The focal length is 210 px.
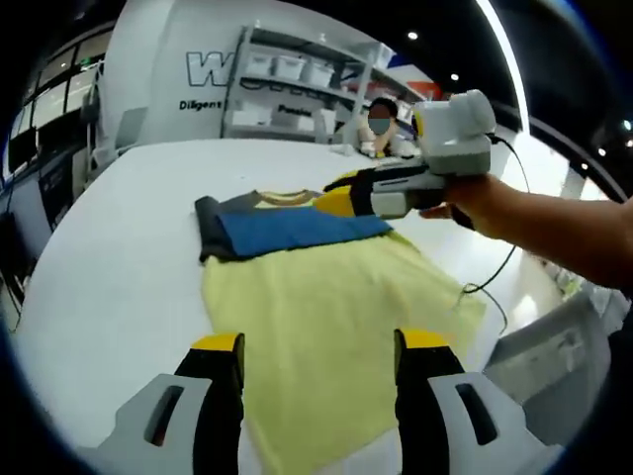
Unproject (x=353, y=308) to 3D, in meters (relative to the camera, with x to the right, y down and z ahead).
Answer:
(0.037, 0.081, 0.230)

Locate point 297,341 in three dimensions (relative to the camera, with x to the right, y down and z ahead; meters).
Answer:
(-0.023, 0.098, 0.180)

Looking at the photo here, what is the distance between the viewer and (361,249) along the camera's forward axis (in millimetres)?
333

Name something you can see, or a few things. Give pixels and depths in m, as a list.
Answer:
- shirt [287, 230]: 0.322 m
- yellow template [326, 327]: 0.202 m

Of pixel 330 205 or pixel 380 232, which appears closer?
pixel 330 205

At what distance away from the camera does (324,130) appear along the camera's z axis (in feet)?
5.43

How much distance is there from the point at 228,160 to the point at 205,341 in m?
0.62

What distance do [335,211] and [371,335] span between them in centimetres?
13.8

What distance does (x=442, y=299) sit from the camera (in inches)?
10.69

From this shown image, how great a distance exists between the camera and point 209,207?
0.29 meters

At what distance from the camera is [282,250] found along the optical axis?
0.28 meters

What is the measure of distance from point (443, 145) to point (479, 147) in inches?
1.38

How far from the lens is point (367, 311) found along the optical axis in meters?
0.23

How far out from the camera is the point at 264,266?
252 mm

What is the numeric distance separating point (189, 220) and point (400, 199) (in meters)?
0.31

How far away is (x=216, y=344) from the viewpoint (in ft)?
0.28

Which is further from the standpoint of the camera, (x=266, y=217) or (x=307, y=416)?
(x=266, y=217)

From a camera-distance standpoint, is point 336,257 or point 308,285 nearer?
point 308,285
